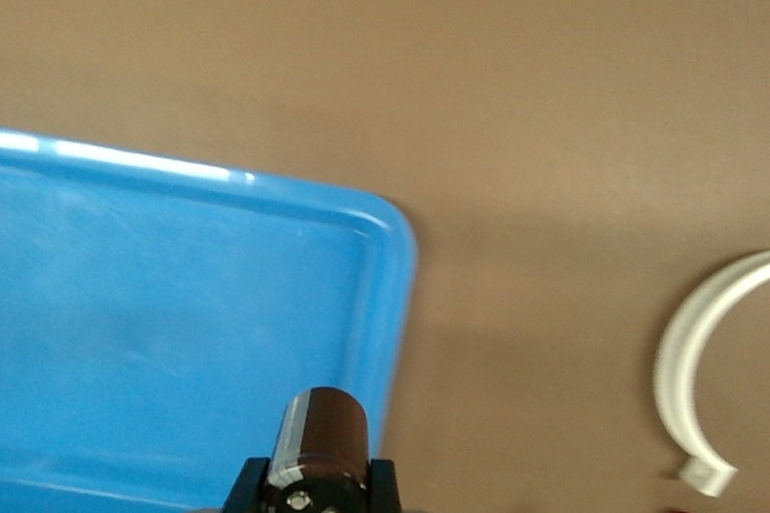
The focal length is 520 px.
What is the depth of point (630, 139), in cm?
31.6
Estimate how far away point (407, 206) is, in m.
0.322
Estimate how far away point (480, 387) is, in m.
0.353
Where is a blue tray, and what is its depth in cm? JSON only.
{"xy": [122, 322], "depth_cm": 33.6}
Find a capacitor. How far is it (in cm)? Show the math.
Pixel: (317, 468)
Opposite edges: (268, 471), (368, 469)
Size in the image = √((368 − 268)² + (471 − 469)²) = 100 px
Real size ≈ 2.8 cm
Distance from the camera = focal length × real size / size in the image = 520 × 2.8 / 100 = 14.6 cm
